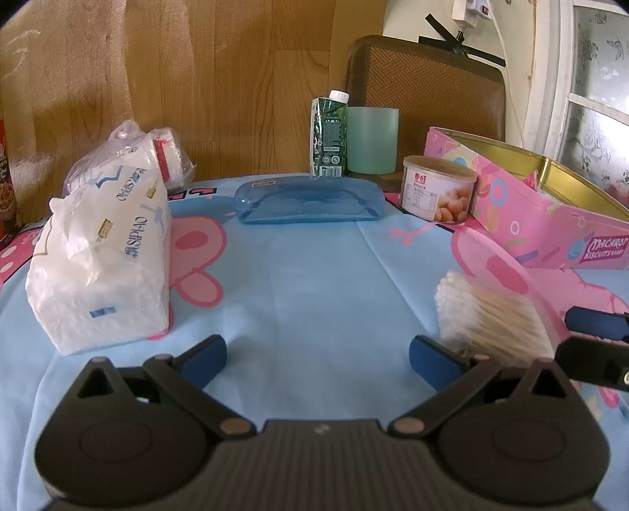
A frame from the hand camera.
What distance is the spot at pixel <409, 441> from the camera at? I need it in m. Digits only.
=> 0.054
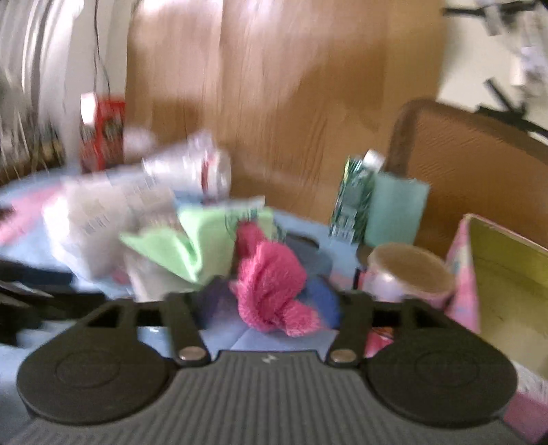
What distance is the spot at pixel <388, 396> from the camera at? I need it in m. Digits only.
=> 0.039
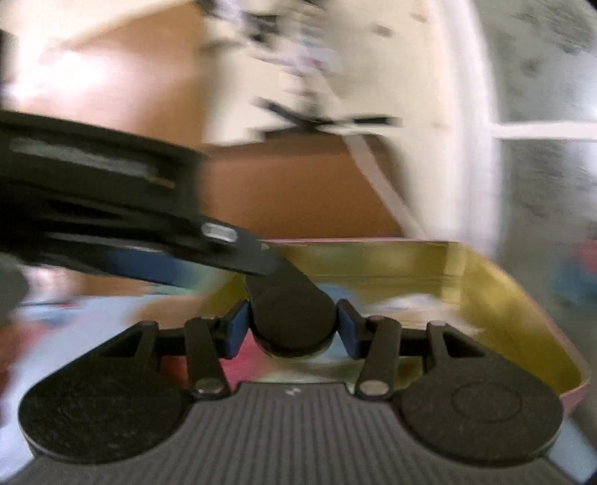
What distance is the spot at pixel <334, 68> from the camera at? I need it in m. Digits only.
=> 0.407
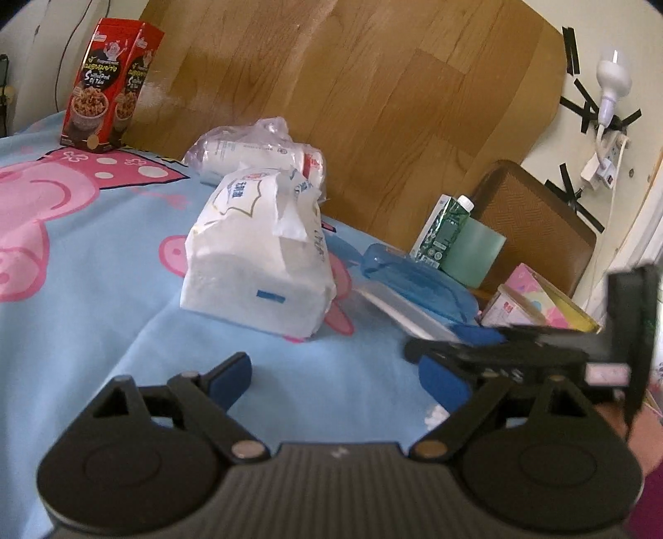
What distance is the spot at pixel <372, 157> from the camera at? I need it in m. Digits only.
=> 0.474
